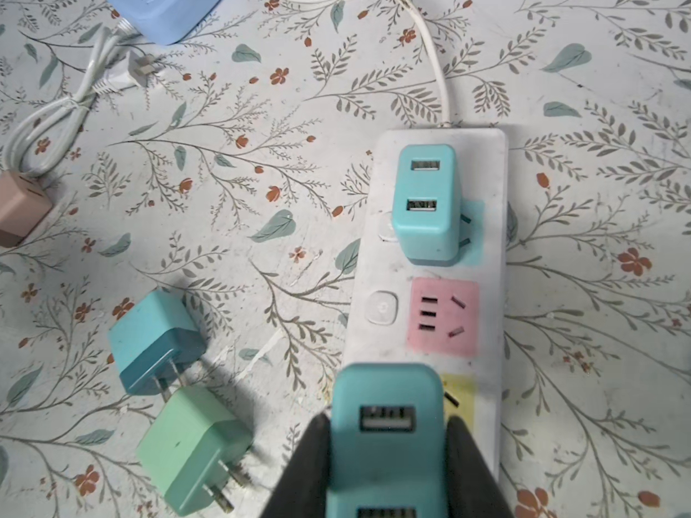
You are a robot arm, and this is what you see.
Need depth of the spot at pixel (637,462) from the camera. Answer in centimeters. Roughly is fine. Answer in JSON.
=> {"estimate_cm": 17}
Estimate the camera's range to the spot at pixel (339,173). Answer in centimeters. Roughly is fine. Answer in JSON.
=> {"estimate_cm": 26}
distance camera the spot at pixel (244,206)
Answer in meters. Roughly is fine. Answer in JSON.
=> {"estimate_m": 0.28}
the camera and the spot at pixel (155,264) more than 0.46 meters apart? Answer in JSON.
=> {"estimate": false}
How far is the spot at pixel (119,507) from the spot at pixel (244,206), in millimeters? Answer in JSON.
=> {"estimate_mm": 184}
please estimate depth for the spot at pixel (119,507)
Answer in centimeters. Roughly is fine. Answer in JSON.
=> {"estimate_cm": 25}
